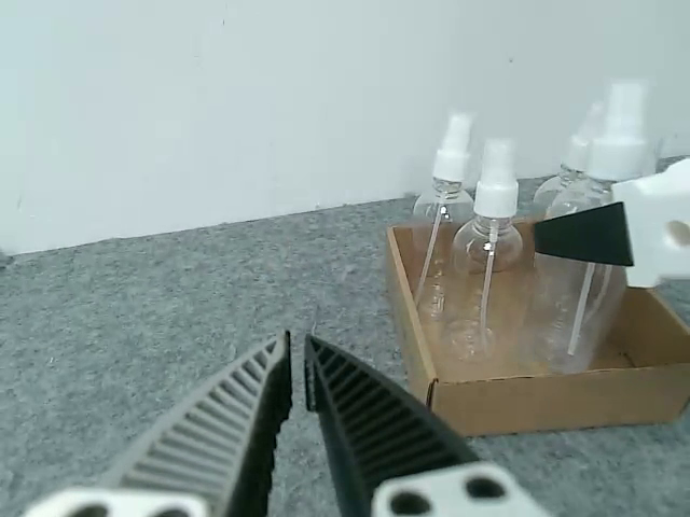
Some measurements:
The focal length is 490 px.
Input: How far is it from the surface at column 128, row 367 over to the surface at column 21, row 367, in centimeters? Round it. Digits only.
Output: 7
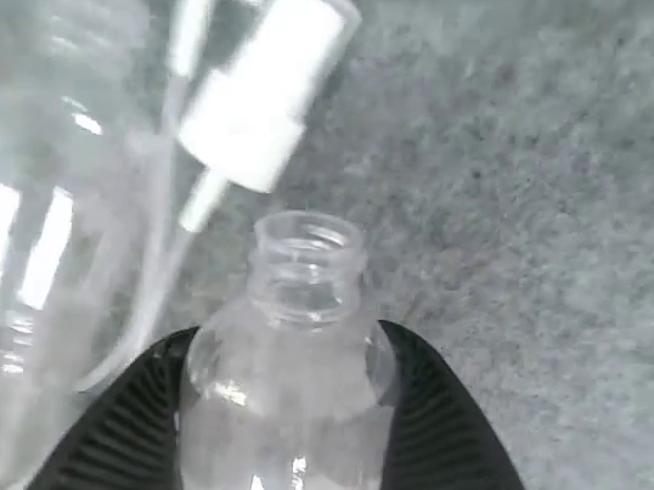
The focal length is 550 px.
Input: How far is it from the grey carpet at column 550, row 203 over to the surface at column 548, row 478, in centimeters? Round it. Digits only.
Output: 9
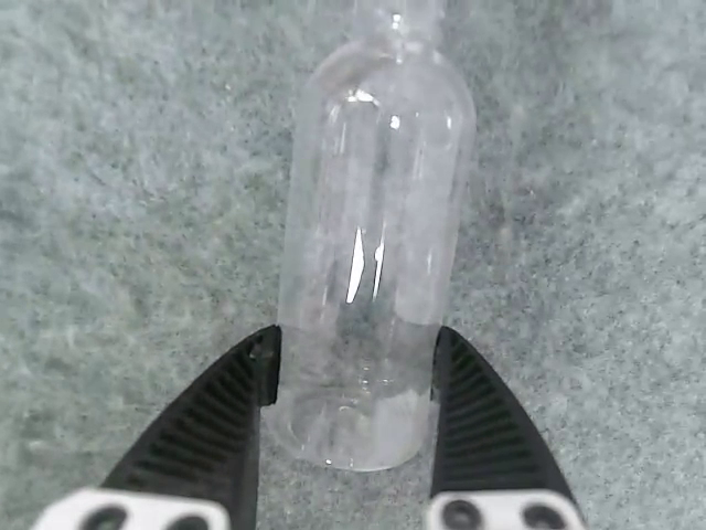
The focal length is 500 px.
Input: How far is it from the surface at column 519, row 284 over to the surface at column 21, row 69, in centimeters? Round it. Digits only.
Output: 15
